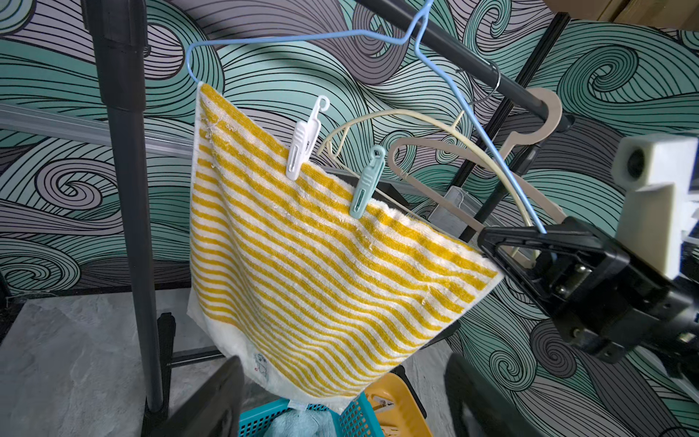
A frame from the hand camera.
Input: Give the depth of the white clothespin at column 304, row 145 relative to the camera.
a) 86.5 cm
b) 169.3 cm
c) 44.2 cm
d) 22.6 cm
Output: d
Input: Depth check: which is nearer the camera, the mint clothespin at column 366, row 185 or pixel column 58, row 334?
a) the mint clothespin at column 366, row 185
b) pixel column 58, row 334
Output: a
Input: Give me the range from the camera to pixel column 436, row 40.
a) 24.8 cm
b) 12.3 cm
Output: a
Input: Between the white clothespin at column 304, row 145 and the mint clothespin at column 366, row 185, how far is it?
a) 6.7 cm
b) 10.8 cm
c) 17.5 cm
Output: a
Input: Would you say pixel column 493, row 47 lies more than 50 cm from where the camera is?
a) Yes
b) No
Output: a
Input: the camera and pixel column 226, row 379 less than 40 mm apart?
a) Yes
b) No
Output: b
